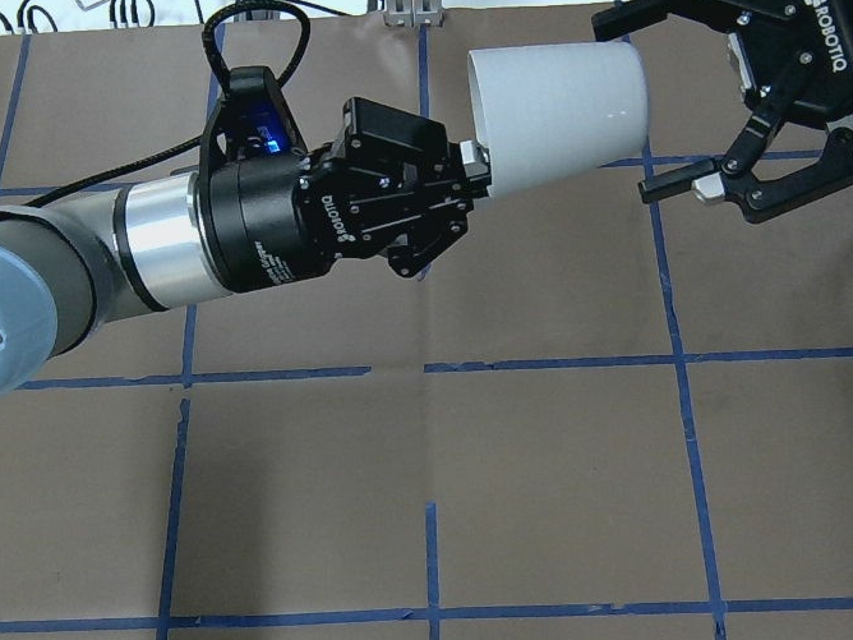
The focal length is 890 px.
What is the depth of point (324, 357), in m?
0.898
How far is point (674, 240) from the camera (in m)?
0.933
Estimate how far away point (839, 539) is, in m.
0.796
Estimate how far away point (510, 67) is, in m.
0.439
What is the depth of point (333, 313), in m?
0.912
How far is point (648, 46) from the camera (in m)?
1.039
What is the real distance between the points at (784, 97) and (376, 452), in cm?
51.9
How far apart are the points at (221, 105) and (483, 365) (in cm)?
41.8
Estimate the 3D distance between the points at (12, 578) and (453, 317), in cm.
48.5
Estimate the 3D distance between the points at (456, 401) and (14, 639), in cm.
45.6
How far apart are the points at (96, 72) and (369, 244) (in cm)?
72.3
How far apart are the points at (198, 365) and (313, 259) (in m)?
0.433
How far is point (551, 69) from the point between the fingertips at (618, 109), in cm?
4.5
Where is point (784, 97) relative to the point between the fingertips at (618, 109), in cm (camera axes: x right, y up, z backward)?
6.9, -0.7, 4.0
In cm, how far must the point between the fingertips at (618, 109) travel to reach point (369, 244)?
15.6
